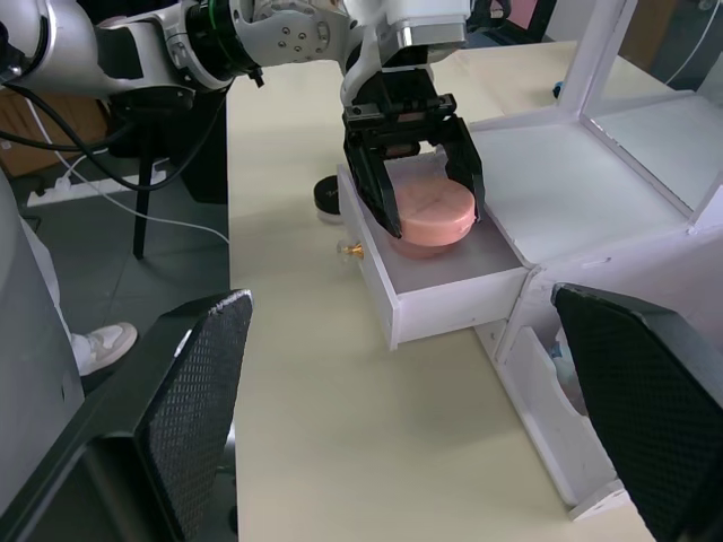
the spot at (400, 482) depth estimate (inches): 11.6
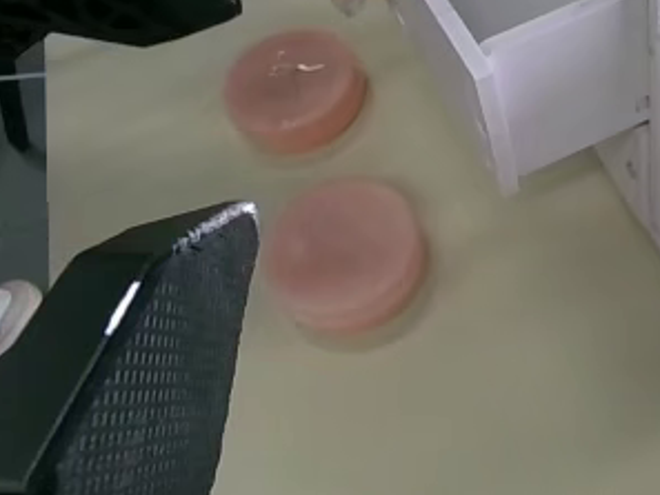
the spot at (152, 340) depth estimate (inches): 3.0
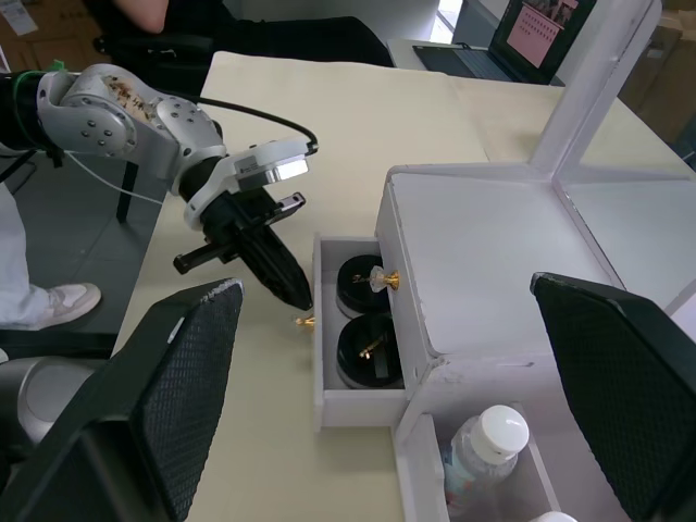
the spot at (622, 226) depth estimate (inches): 11.4
